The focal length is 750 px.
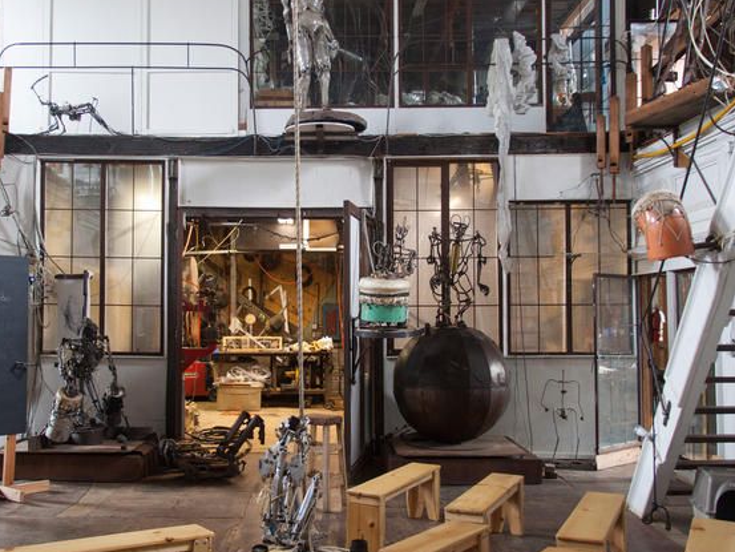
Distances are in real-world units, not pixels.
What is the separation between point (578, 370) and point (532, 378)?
553 millimetres

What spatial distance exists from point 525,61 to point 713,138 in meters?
2.69

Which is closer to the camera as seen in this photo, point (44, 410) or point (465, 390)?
point (465, 390)

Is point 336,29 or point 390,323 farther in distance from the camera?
point 336,29

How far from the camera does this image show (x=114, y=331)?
909cm

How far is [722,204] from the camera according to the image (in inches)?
196

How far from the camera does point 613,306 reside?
910 cm

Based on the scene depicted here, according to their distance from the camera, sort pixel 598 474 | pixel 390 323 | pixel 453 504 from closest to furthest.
pixel 453 504 < pixel 390 323 < pixel 598 474

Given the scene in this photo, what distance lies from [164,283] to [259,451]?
239cm

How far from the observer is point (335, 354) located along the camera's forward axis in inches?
532

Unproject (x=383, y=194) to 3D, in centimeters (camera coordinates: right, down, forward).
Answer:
(19, -99, 921)

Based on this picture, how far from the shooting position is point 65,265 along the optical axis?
9097 millimetres

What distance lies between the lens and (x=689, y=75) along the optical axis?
750cm

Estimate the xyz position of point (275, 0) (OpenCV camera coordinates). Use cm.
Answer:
(-121, -361, 975)

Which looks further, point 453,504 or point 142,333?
point 142,333

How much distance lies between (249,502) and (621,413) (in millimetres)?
4671

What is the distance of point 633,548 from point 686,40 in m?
4.90

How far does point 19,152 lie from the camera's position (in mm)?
8935

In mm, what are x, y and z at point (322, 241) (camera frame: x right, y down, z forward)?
(-862, -652, 14101)

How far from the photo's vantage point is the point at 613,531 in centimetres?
519

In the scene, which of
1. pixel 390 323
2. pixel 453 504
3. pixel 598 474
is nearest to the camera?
pixel 453 504

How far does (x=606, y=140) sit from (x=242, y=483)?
5.72 meters

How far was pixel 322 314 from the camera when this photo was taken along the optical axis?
14660 millimetres
